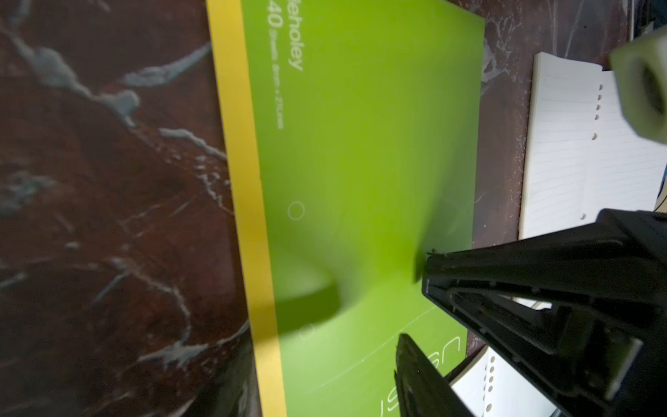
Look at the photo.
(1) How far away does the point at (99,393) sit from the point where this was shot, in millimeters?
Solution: 72 mm
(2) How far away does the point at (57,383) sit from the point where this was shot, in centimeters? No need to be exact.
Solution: 7 cm
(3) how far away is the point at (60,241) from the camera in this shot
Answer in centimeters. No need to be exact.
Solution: 6 cm
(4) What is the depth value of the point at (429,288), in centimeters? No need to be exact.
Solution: 15 cm
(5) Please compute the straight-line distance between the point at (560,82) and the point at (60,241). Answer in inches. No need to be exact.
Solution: 13 in
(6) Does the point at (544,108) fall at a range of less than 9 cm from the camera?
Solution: no
